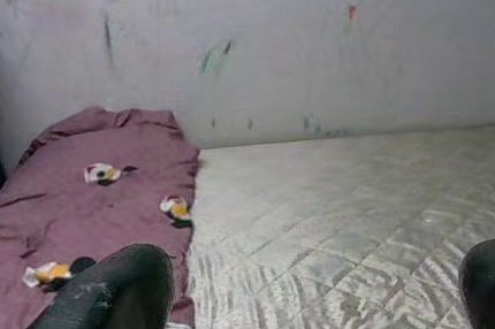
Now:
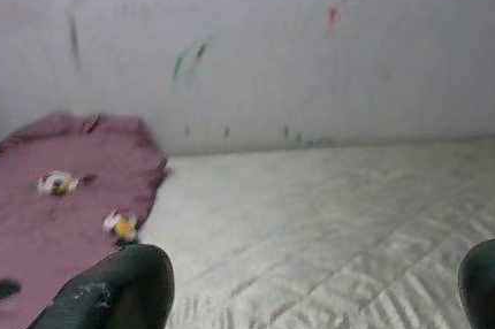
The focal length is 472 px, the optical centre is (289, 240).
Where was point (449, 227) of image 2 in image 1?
[474, 202]
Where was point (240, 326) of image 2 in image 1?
[308, 289]
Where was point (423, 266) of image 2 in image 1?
[458, 236]
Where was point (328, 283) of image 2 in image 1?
[377, 252]
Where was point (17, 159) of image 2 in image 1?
[60, 152]
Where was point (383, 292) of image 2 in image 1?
[429, 257]
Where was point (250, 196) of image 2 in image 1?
[285, 181]
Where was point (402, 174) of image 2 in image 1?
[420, 158]
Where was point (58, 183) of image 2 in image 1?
[102, 174]
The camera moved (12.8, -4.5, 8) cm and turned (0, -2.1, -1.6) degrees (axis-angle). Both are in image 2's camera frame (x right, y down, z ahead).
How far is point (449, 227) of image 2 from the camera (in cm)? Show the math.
Match in image 1: (474, 202)
Lens distortion: small
Corrected for the turn = (474, 202) rotated by (0, 2.1, 1.6) degrees = (495, 207)
Disparity in x = 495 - 449 = 46 px
Pixels from centre = 495 - 289 = 206 px
Depth = (focal length * move right - pixels from centre * move ahead) / disparity = (472 * 12.8 - 206 * 8) / 46 = (6041.6 - 1648) / 46 = 4393.6 / 46 = 95.5 cm
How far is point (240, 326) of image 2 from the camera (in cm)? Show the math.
Match in image 1: (308, 289)
Lens distortion: small
Corrected for the turn = (308, 289) rotated by (0, 2.1, 1.6) degrees = (324, 290)
Disparity in x = 324 - 240 = 84 px
Pixels from centre = 324 - 289 = 35 px
Depth = (focal length * move right - pixels from centre * move ahead) / disparity = (472 * 12.8 - 35 * 8) / 84 = (6041.6 - 280) / 84 = 5761.6 / 84 = 68.6 cm
